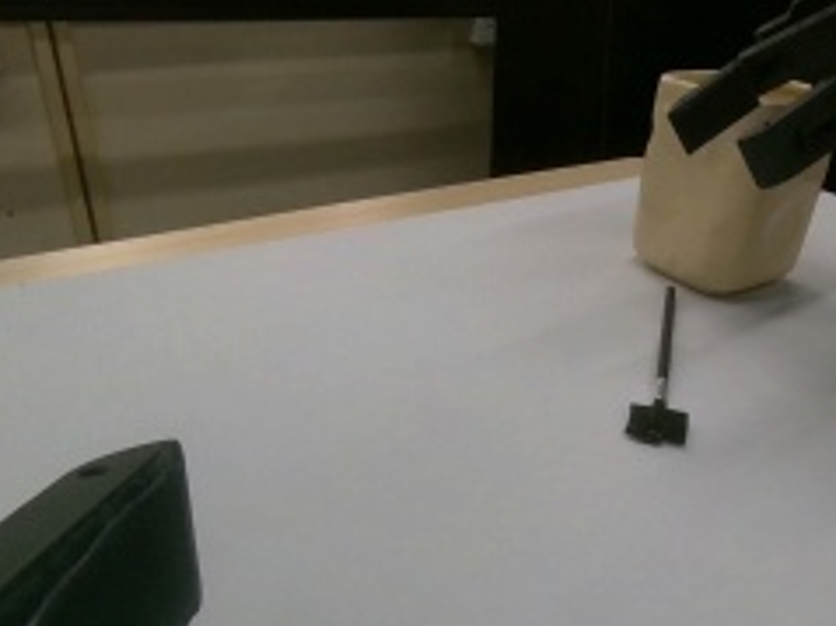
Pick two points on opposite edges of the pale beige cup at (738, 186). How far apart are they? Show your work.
Physical size ≈ 10.0 cm
Edge pixels: (641, 172), (818, 198)
Size in pixels = sqrt((818 - 641)^2 + (198 - 172)^2) = 179 px
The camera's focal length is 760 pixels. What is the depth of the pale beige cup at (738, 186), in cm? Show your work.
Distance from the camera = focal length * physical size / size in pixels = 760 * 10.0 / 179 = 42.5 cm
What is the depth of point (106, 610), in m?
0.073
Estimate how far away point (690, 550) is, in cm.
26.0
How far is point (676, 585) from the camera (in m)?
0.246
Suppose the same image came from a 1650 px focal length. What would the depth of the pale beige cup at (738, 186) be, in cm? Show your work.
Distance from the camera = focal length * physical size / size in pixels = 1650 * 10.0 / 179 = 92.2 cm
